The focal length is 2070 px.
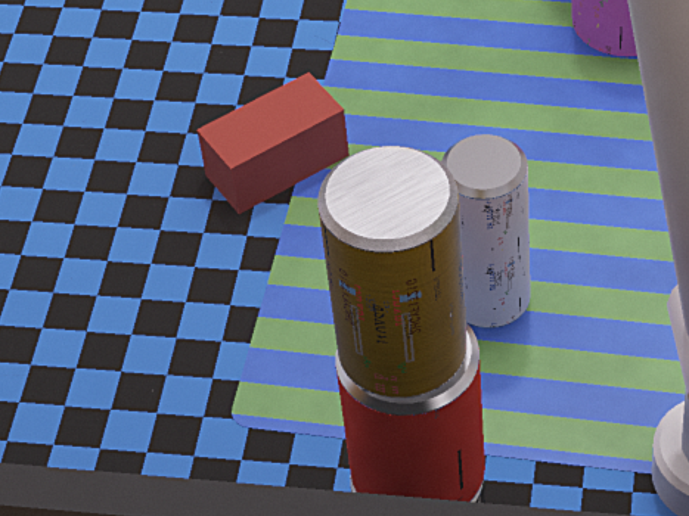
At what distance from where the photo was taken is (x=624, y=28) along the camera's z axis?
4.794ft

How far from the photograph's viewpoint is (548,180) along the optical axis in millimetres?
1419

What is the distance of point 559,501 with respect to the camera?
1.252m

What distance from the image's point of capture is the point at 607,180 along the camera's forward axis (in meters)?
1.415

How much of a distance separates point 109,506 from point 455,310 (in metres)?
0.241

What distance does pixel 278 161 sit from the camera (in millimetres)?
1410

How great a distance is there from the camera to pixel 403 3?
1.544 metres

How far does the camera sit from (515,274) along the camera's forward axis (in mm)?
1304

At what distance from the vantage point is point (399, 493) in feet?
3.590

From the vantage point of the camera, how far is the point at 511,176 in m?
1.245

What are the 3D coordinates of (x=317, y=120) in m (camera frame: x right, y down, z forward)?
(-0.018, -0.094, 1.409)

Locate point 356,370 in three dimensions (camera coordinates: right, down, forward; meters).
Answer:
(0.006, 0.056, 1.032)

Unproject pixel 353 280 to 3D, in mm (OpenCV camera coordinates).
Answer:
(4, 11, 972)
